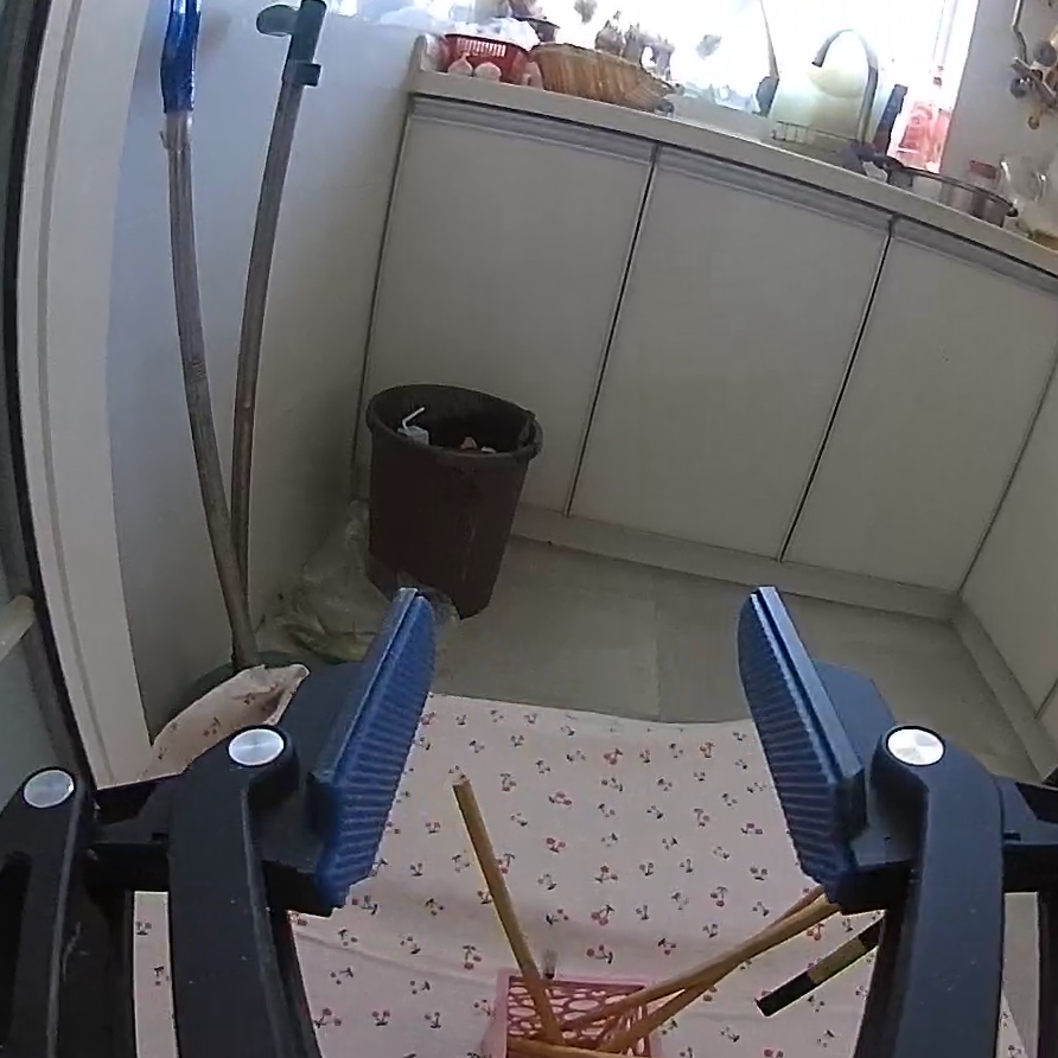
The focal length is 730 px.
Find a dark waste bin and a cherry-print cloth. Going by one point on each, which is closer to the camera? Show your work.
Dark waste bin: pixel (443, 501), depth ≈ 98.3 cm
Cherry-print cloth: pixel (639, 843), depth ≈ 46.9 cm
Depths: 46.9 < 98.3
Answer: cherry-print cloth
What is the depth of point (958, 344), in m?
1.16
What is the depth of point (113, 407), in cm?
49.5
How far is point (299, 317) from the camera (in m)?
0.89
